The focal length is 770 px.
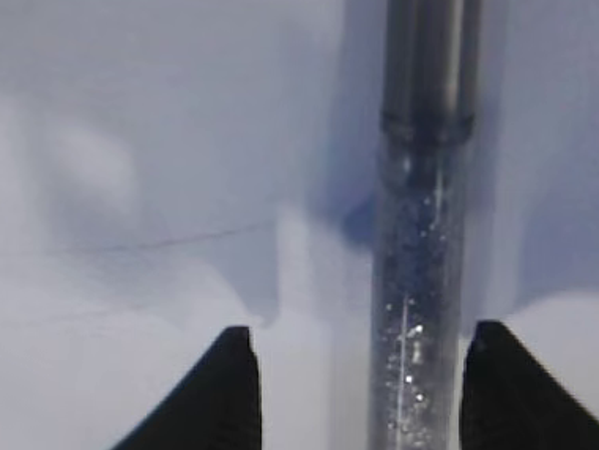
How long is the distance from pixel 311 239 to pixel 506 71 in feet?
0.144

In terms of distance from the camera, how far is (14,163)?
0.456 feet

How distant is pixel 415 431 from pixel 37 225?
3.00 inches

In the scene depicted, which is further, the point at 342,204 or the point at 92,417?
the point at 92,417

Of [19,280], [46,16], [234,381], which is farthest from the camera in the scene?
[19,280]

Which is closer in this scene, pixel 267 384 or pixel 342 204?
pixel 342 204

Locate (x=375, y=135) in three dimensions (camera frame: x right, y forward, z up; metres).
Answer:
(0.012, 0.123, 0.014)

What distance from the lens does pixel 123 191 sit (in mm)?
138

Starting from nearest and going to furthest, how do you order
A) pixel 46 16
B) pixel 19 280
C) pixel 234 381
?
pixel 234 381 → pixel 46 16 → pixel 19 280

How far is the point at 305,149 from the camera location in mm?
127

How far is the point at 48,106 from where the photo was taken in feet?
0.435

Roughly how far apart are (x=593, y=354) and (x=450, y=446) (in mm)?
32

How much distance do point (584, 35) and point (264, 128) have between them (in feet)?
0.170

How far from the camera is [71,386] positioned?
16.2 cm

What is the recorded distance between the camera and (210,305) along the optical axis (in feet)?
0.477

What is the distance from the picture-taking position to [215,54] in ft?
0.400

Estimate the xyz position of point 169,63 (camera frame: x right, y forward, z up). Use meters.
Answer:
(-0.021, 0.124, 0.026)

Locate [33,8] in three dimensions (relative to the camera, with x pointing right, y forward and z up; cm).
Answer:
(-4.2, 12.5, 3.4)

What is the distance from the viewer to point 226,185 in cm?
13.3

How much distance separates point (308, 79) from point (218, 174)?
0.024 meters

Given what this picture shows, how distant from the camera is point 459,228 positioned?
119 millimetres
